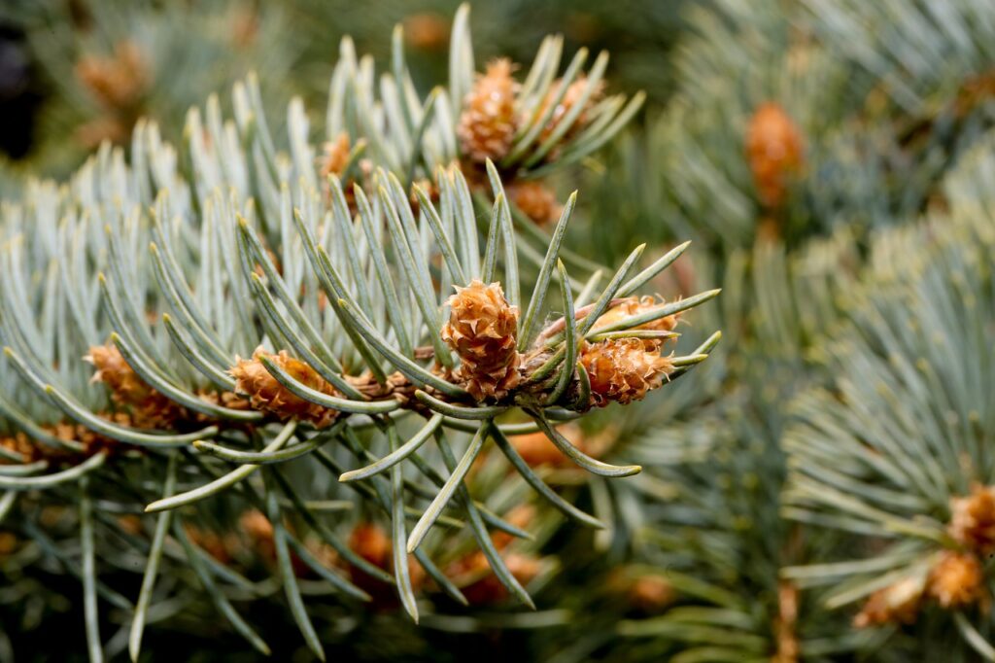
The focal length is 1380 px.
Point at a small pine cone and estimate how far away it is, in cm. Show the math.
Location: (484, 339)
Opposite edges: (473, 279), (493, 398)
Apparent size = sqrt((493 - 473)^2 + (398 - 279)^2) = 121 px
Physical size: about 1.4 cm
Depth = focal length * physical size / apparent size = 1380 * 1.4 / 121 = 16.0 cm
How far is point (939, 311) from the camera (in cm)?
23.5
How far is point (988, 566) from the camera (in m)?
0.216
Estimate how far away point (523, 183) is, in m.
0.207
